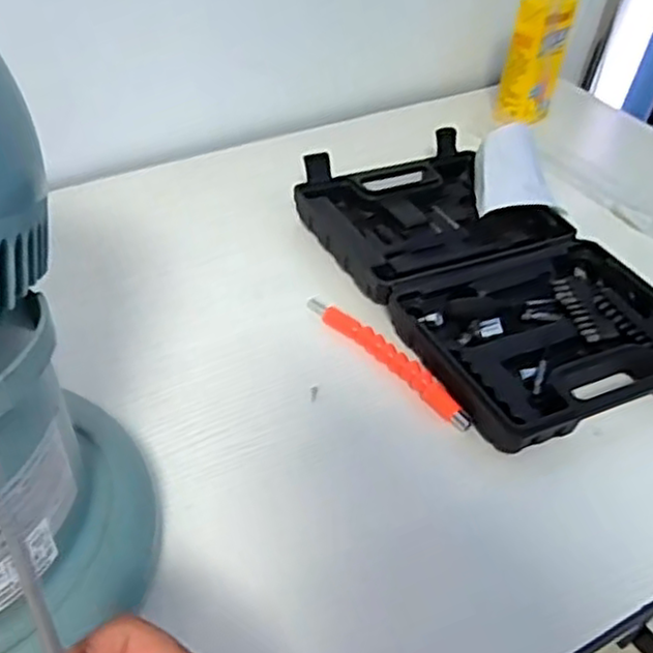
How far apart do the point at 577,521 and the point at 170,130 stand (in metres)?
0.861

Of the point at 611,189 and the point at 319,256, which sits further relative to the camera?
the point at 611,189

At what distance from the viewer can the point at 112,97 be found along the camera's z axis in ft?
3.538

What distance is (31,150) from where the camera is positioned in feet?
0.986

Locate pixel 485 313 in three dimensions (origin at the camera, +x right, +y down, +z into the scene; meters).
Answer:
(0.126, -0.009, 0.589)

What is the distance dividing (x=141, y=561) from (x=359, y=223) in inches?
16.05

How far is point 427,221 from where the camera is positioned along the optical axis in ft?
2.263

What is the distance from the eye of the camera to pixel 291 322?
58.8cm

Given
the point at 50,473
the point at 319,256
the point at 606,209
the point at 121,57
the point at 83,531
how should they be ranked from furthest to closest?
the point at 121,57
the point at 606,209
the point at 319,256
the point at 83,531
the point at 50,473

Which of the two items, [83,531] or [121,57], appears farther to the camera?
[121,57]

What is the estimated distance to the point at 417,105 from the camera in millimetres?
1020

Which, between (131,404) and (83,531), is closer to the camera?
(83,531)

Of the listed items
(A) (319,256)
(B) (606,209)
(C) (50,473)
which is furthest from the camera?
(B) (606,209)

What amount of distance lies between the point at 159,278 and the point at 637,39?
85.3cm

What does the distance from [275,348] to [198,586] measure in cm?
21.2

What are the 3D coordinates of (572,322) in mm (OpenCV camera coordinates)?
(193, -1, 585)

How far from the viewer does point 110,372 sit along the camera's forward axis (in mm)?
536

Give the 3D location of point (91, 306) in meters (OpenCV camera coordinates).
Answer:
(-0.199, -0.016, 0.599)

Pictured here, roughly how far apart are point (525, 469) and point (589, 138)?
26.71 inches

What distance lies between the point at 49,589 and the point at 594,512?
1.141 feet

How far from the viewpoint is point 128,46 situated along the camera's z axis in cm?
105.2

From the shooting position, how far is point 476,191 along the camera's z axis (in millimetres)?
731

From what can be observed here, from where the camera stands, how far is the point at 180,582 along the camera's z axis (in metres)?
0.401
